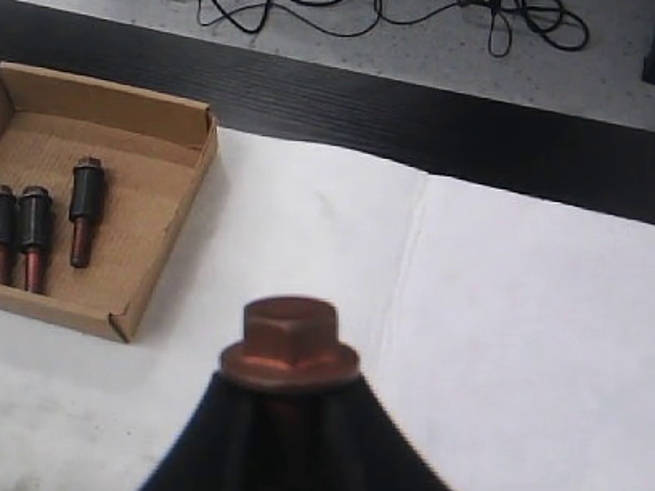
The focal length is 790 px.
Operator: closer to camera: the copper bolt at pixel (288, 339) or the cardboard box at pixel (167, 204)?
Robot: the copper bolt
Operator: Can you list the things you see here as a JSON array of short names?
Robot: ["hex-head bolt", "gripper", "cardboard box", "bolts with black sleeves", "white paper", "black table", "black cables", "grey floor"]
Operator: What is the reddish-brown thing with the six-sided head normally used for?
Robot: It is a bolt, normally used to fasten parts together.
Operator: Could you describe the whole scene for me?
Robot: A gripper at the bottom of the view holds a copper-coloured hex bolt above a dark table covered with white paper. To the left is an open cardboard box with a few bolts fitted with black sleeves. Black cables lie on the grey floor beyond the table.
